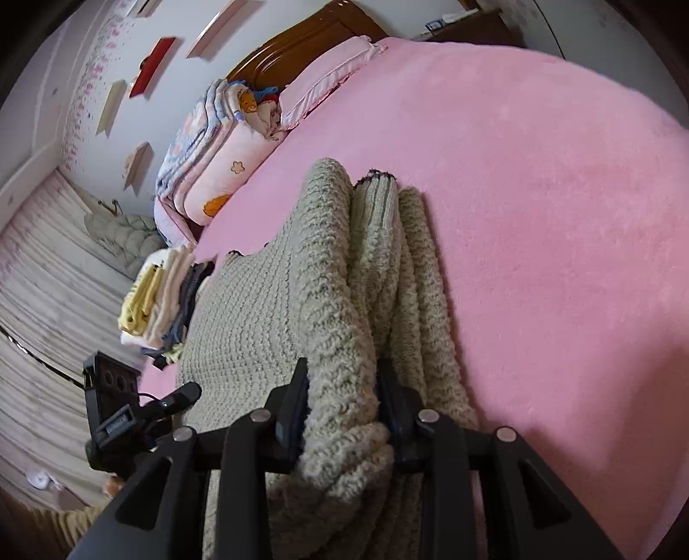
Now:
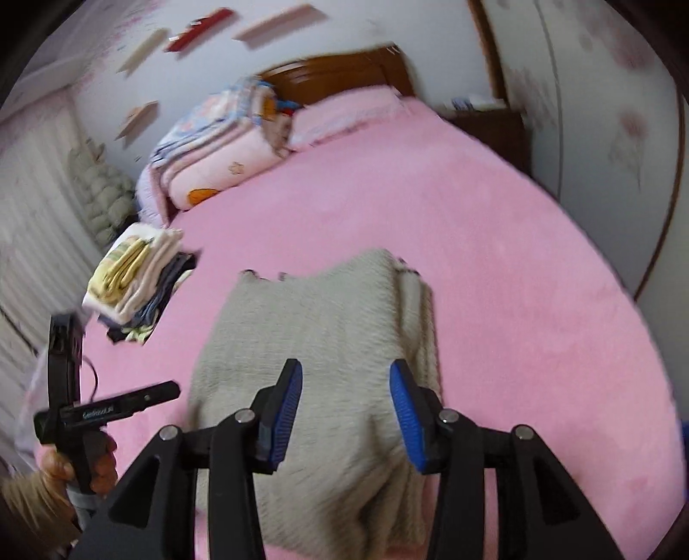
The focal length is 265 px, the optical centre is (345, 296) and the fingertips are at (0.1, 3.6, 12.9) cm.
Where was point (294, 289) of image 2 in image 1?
[260, 255]
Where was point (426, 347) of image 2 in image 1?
[422, 280]
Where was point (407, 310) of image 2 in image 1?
[370, 228]
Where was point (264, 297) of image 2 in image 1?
[234, 274]
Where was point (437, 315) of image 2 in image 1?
[436, 226]
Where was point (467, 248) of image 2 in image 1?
[461, 128]
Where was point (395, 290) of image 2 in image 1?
[341, 205]
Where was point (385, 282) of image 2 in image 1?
[318, 199]
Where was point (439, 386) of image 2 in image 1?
[451, 338]
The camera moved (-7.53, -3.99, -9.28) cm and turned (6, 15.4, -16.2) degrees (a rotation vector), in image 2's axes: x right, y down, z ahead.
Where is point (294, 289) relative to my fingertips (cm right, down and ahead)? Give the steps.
In image 1: (260, 255)
Lens distortion: small
With the camera's turn undone = (260, 255) rotated by (-6, -15.4, 16.2) degrees = (188, 244)
Shift in x = 188 − 294 = -106 px
Pixels from centre = 188 − 345 = -157 px
Depth = (focal length × move right − pixels from centre × move ahead) / shift = (265 × (-7.53) − (-157) × (-9.28)) / (-106) = (-1995.45 − 1456.96) / (-106) = -3452.41 / (-106) = 32.6 cm
Right of the camera = (x − centre x) × depth / focal length = (294 − 345) × 32.6 / 265 = -6.3 cm
Down from the camera = (y − centre y) × depth / focal length = (289 − 296) × 32.6 / 265 = -0.9 cm
Offset = (right, down, depth) − fingertips = (-6.3, -0.9, 32.6) − (0.1, 3.6, 12.9) = (-6.4, -4.5, 19.7) cm
Would closing now pinch that exact spot? no
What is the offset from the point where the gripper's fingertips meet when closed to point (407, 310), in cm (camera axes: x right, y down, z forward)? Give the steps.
In image 1: (370, 228)
Lens distortion: small
With the camera's turn undone = (370, 228) rotated by (-6, -15.4, 16.2) degrees = (313, 256)
Shift in x = 313 − 407 = -94 px
Pixels from centre = 313 − 345 = -32 px
Depth = (focal length × move right − pixels from centre × move ahead) / shift = (265 × (-7.53) − (-32) × (-9.28)) / (-94) = (-1995.45 − 296.96) / (-94) = -2292.41 / (-94) = 24.4 cm
Right of the camera ≈ 5.9 cm
Down from the camera ≈ 1.3 cm
Offset = (right, down, depth) − fingertips = (5.9, 1.3, 24.4) − (0.1, 3.6, 12.9) = (5.8, -2.3, 11.5) cm
Would closing now pinch that exact spot? no
